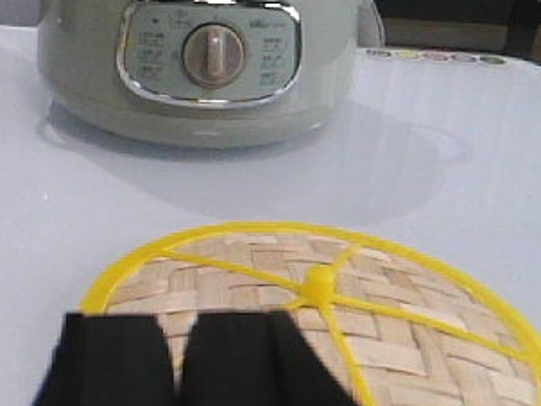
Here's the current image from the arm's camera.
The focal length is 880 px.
> How much distance separates the camera from pixel (x=70, y=321)?
114 millimeters.
> Is pixel (x=488, y=115) or pixel (x=360, y=197) the nearer one?
Pixel (x=360, y=197).
> how far pixel (x=470, y=304) from pixel (x=70, y=321)
358 millimeters.
> Where along the depth axis is pixel (x=500, y=376), counting from the camera?
400 millimeters.
> How far does pixel (x=162, y=2) lie from the point of view of this shot?
548 millimeters.
> From the viewpoint of this shot, is pixel (x=169, y=195) under 320 millimeters away?
No.
> Give me the depth of pixel (x=470, y=304).
449 millimeters.
> Pixel (x=488, y=115) to pixel (x=169, y=195), how far?
324 millimeters.
